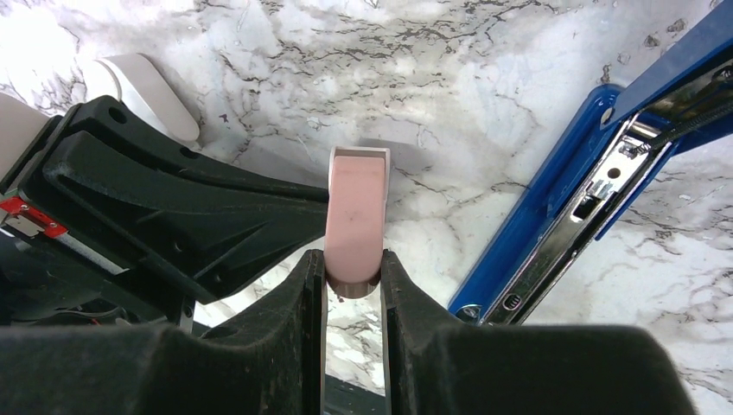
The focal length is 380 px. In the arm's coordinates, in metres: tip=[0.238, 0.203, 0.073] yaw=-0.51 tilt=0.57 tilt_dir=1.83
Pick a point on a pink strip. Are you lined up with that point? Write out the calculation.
Pink strip: at (356, 217)
Going straight down, the gripper lands at: (355, 257)
Error right in the picture ≈ 0.000 m
Error up in the picture ≈ 0.017 m
Picture right, in the arm's axes = (cos(yaw), sin(yaw)) = (cos(-0.51), sin(-0.51)) = (0.873, -0.488)
Picture up, in the arm's axes = (-sin(yaw), cos(yaw)) = (0.488, 0.873)
Move = error right × picture right + error up × picture up = 0.000 × (0.873, -0.488) + 0.017 × (0.488, 0.873) = (0.008, 0.015) m
Target = tip + move = (0.238, 0.203) + (0.008, 0.015) = (0.246, 0.218) m
Distance to move = √(0.008² + 0.015²) = 0.017 m
Lined up (within 0.02 m)? 0.017 < 0.02, so yes
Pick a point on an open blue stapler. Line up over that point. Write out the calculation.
Open blue stapler: at (553, 217)
Going straight down, the gripper lands at: (355, 257)
Error right in the picture ≈ 0.069 m
Error up in the picture ≈ 0.016 m
Picture right, in the arm's axes = (cos(yaw), sin(yaw)) = (cos(-0.51), sin(-0.51)) = (0.873, -0.488)
Picture up, in the arm's axes = (-sin(yaw), cos(yaw)) = (0.488, 0.873)
Move = error right × picture right + error up × picture up = 0.069 × (0.873, -0.488) + 0.016 × (0.488, 0.873) = (0.068, -0.020) m
Target = tip + move = (0.238, 0.203) + (0.068, -0.020) = (0.306, 0.183) m
Distance to move = √(0.068² + (-0.020)²) = 0.071 m
Lined up before the move (within 0.02 m)? 0.071 ≥ 0.02, so no
